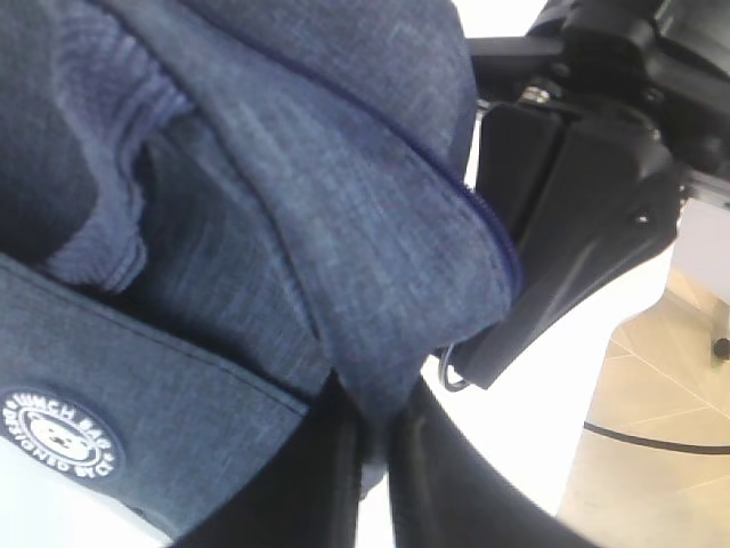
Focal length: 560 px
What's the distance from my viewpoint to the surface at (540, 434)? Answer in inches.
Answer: About 11.7 inches from the camera.
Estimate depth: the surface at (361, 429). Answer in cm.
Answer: Approximately 9.3 centimetres.
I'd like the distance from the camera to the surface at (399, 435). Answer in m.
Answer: About 0.088 metres.
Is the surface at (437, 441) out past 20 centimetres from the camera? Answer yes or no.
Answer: no
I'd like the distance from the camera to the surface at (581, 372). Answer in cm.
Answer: The surface at (581, 372) sits about 32.3 centimetres away.
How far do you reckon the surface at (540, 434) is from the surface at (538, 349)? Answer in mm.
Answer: About 45 millimetres apart.
